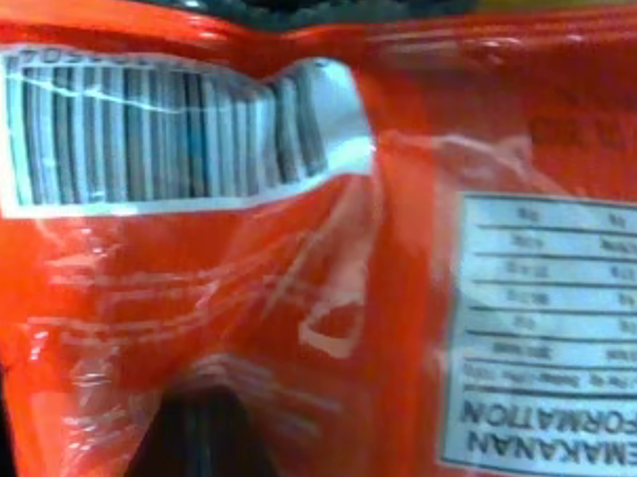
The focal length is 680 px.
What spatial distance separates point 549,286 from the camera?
3.51 inches

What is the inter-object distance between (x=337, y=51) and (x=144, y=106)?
0.03 meters

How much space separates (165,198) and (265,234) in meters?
0.01

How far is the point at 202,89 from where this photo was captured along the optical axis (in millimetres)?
87

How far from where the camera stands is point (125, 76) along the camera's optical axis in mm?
84

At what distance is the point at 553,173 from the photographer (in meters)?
0.09

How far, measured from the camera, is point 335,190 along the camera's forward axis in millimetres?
91

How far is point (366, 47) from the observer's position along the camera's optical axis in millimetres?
95

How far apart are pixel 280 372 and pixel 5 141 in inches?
1.83

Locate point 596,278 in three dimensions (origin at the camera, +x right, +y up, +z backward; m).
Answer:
(0.033, -0.005, -0.090)

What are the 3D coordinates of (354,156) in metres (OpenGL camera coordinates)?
(0.004, 0.011, -0.091)

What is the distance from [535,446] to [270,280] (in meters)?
0.04

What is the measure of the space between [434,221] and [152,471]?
4.5 cm

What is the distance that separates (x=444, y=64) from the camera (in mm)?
95

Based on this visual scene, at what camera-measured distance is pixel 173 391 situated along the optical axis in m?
0.09

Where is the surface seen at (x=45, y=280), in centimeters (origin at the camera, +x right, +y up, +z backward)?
(-3.5, -0.6, -8.5)

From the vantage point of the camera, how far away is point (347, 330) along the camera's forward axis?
0.298 ft
